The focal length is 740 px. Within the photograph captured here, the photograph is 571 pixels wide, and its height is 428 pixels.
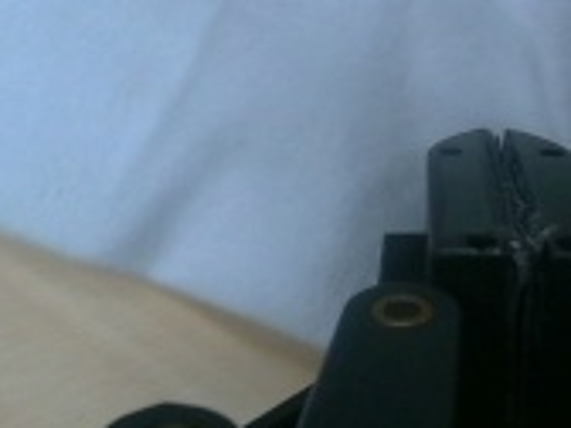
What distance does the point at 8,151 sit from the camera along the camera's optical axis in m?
0.124

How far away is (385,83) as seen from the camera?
0.327ft

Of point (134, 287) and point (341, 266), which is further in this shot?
point (134, 287)

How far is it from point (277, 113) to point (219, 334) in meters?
0.035

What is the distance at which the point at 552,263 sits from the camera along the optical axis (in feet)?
0.236

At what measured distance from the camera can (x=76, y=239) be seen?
0.392 feet

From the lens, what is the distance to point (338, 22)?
0.337ft

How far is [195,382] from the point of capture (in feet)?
0.376

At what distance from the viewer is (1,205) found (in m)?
0.122

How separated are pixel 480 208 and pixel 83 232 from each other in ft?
0.213

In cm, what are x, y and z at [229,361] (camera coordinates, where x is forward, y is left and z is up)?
(11.4, 0.8, -2.2)

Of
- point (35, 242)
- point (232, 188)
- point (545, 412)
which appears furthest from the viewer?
point (35, 242)

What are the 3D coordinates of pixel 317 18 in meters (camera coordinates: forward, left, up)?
(0.103, -0.005, 0.027)

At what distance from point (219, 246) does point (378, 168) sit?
0.90 inches

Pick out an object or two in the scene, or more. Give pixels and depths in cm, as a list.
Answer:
- flat sock (127, 45): 11.7 cm

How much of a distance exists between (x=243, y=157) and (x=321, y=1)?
26mm

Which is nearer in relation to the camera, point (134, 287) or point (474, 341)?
point (474, 341)

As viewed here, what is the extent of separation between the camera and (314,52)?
0.102 m
